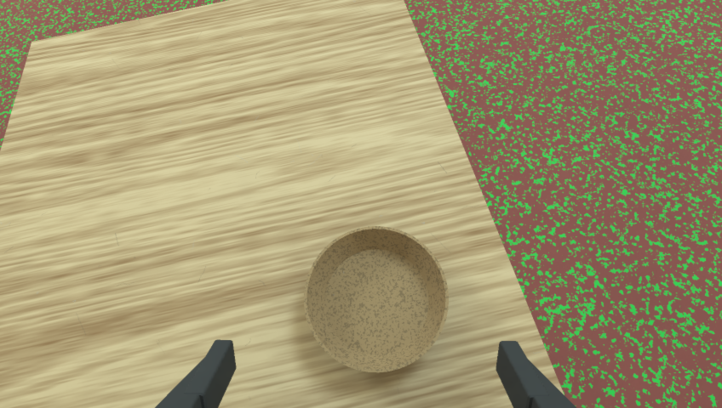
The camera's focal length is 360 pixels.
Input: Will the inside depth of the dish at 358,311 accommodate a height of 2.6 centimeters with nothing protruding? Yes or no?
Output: no
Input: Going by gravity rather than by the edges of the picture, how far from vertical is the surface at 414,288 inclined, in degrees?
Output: 90°
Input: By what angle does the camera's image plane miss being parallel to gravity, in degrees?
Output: 64°
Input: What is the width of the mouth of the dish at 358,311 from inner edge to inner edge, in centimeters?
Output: 5.8 centimeters
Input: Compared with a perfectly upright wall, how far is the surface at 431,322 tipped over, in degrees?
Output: 28°
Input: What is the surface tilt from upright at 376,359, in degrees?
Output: 28°
